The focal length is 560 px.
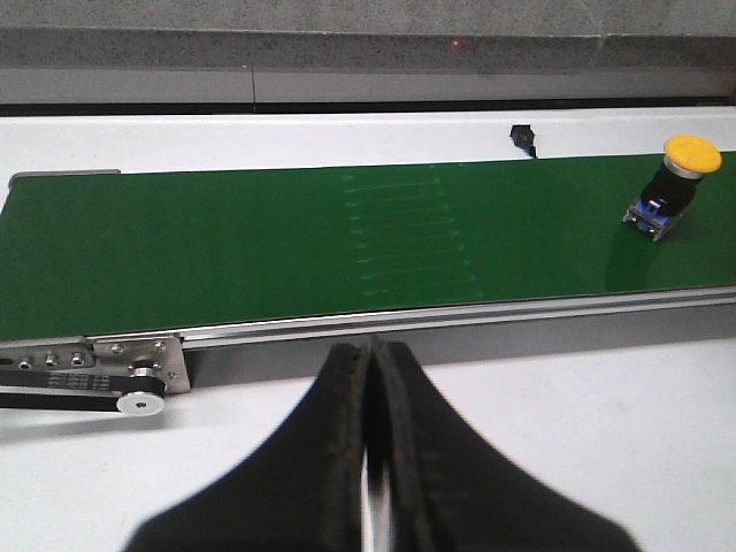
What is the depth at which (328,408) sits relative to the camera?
0.286ft

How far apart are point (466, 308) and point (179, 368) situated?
0.192 m

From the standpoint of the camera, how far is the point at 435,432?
7.9cm

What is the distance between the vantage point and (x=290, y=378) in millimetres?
406

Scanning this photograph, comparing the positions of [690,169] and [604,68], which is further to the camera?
[604,68]

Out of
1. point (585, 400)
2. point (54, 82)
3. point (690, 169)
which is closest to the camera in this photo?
point (690, 169)

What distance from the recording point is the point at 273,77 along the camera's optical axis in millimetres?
599

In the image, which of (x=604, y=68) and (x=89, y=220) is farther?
(x=604, y=68)

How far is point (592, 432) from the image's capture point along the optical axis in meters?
0.395

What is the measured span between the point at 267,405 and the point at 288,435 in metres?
0.329

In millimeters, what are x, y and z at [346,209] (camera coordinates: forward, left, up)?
(427, 17, 31)

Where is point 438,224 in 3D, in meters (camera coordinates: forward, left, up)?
(0.423, -0.052, 0.019)

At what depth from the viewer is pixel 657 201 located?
0.412 meters

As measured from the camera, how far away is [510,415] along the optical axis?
1.310ft

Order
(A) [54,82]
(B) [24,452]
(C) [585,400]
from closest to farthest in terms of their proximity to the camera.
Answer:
(B) [24,452]
(C) [585,400]
(A) [54,82]

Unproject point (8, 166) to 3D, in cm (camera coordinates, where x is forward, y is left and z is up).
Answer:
(53.2, 33.7, 7.9)

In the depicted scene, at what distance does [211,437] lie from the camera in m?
0.373

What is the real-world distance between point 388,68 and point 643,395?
39.7 centimetres

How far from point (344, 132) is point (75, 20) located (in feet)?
0.902

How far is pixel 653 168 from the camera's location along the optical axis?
486 mm

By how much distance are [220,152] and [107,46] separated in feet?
0.462

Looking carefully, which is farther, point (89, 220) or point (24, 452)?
point (89, 220)

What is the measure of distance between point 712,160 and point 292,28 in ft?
1.266
